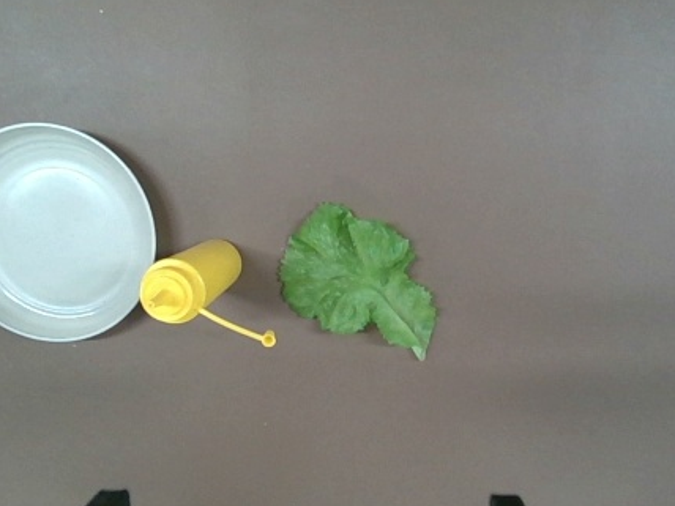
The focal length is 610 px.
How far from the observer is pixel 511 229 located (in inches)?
22.08

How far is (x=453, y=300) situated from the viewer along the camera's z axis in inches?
22.60

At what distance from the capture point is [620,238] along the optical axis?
0.557 m

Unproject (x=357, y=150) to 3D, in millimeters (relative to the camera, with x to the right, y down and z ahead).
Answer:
(18, -92, 558)

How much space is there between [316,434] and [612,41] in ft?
1.489

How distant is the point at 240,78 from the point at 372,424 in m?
0.350

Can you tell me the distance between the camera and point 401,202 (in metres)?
0.563

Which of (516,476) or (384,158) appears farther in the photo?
(516,476)

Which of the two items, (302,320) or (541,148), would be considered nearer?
(541,148)

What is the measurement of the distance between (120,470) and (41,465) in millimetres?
82

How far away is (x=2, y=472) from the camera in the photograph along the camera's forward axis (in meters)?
0.623

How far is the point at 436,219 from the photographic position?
1.849 feet

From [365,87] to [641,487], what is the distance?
47.8 centimetres

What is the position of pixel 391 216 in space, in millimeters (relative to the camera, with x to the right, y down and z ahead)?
(50, -33, 565)

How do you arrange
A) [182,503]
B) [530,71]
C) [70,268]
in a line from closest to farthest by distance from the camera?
[530,71], [70,268], [182,503]

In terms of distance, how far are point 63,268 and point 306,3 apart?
0.330 meters

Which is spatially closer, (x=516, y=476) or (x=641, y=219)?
(x=641, y=219)

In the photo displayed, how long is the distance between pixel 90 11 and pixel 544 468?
60.5 centimetres

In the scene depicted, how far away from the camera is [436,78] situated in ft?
1.786

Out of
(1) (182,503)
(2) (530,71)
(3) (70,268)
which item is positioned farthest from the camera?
(1) (182,503)

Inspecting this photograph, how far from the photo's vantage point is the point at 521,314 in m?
0.573

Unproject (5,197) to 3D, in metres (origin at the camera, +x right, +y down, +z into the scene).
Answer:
(-0.307, -0.051, 0.574)

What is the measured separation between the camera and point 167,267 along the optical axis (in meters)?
0.435
